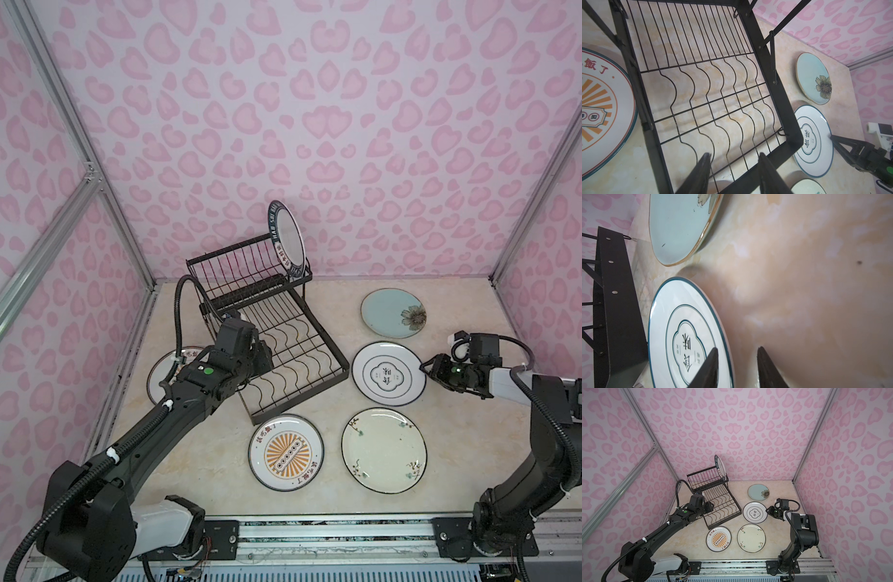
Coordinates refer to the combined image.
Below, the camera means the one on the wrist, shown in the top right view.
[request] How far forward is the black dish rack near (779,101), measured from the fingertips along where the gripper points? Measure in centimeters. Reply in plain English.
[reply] Approx. 18.9 centimeters.
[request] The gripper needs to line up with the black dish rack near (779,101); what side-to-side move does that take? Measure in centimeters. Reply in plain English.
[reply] Probably 12.1 centimeters to the right.
